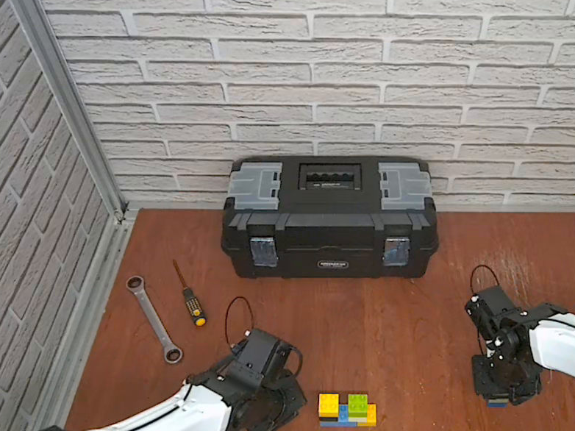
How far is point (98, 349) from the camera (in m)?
1.005
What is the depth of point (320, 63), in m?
1.001
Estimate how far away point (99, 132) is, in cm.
111.6
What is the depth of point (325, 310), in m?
1.056
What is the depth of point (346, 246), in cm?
101.4
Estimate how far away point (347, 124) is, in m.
1.107
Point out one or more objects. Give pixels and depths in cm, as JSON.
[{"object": "yellow black screwdriver", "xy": [193, 307], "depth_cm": 102.5}, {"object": "silver combination wrench", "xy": [171, 354], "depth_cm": 98.6}, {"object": "black plastic toolbox", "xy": [284, 217], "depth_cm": 97.0}]
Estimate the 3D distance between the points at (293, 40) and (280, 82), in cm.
8.9
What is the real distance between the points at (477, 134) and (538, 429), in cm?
59.4
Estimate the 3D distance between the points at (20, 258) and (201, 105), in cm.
43.7
